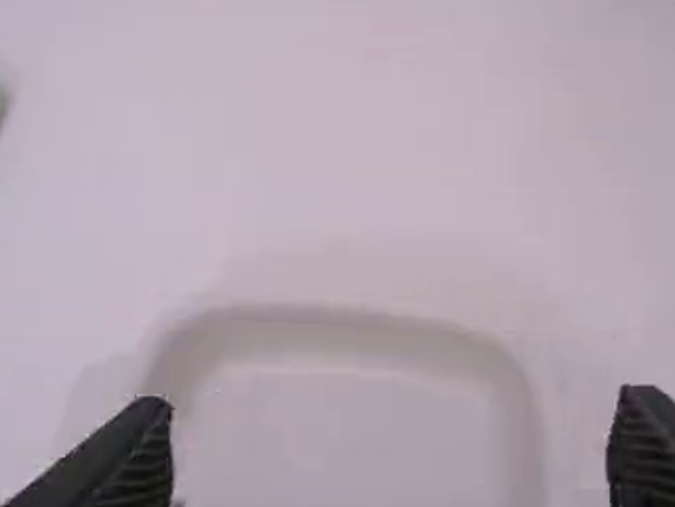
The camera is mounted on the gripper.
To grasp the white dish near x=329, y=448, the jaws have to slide left.
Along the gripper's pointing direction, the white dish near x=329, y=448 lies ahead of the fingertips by 0.197 m.
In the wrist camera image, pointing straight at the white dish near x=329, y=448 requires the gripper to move down.
